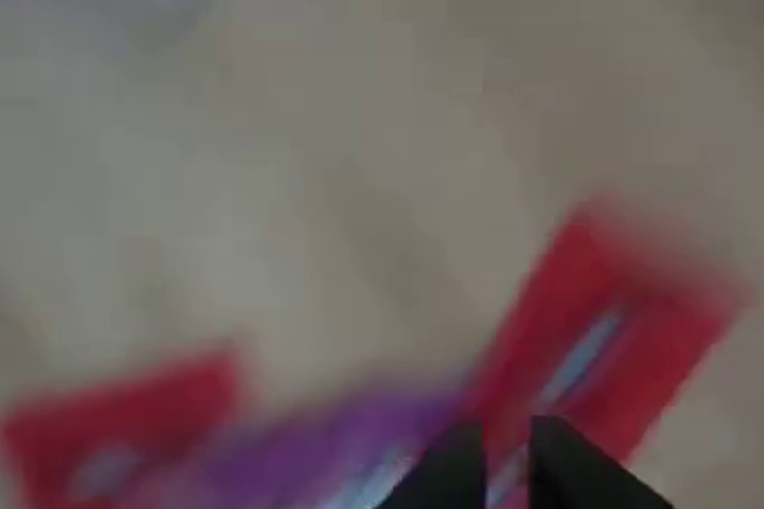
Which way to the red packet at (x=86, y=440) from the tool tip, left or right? Left.
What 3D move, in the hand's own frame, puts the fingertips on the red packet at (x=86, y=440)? Left 14.0 centimeters; down 8.7 centimeters; forward 15.2 centimeters.
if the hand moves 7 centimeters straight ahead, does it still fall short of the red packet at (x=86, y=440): yes
